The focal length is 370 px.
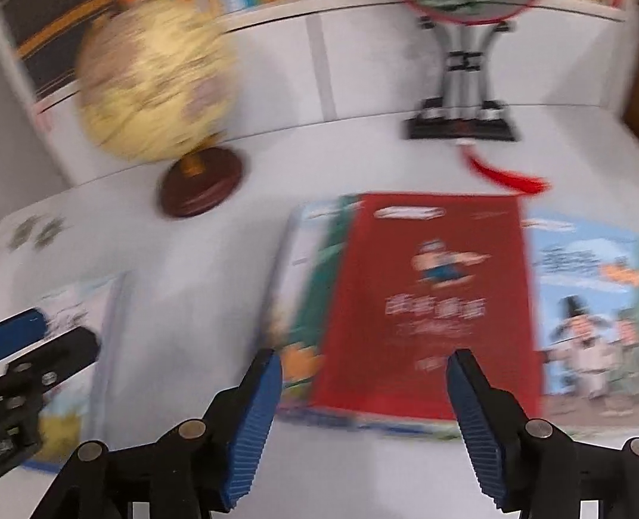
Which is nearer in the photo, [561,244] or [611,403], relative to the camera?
[611,403]

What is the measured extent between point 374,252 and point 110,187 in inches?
18.87

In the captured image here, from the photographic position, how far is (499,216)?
31.5 centimetres

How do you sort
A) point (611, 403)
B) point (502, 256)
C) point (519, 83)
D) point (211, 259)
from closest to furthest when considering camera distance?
point (611, 403) < point (502, 256) < point (211, 259) < point (519, 83)

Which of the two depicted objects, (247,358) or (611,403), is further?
(247,358)

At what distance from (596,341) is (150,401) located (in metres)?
0.394

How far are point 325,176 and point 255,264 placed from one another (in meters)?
0.147

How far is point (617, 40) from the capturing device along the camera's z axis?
35.7 cm

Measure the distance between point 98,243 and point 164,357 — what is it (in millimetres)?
246

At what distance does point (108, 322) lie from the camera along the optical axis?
13.73 inches

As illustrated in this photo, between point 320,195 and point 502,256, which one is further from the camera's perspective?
point 320,195

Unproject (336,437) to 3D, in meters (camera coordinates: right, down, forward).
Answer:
(0.010, 0.133, 0.252)

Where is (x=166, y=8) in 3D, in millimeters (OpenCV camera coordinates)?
(-163, -252, 284)

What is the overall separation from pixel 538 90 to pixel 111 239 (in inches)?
26.74

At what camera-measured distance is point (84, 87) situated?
0.936ft

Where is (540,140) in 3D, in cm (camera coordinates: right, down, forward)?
(30.0, -16.7, 42.2)

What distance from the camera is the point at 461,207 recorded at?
0.336m

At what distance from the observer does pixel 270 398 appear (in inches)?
4.15

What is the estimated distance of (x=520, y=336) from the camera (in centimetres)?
24.2

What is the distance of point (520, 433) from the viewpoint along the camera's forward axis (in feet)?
0.229

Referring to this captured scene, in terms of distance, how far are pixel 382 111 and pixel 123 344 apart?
0.466 m

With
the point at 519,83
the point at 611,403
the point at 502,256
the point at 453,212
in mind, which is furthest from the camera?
the point at 519,83

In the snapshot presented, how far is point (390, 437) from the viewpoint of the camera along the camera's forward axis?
0.802ft
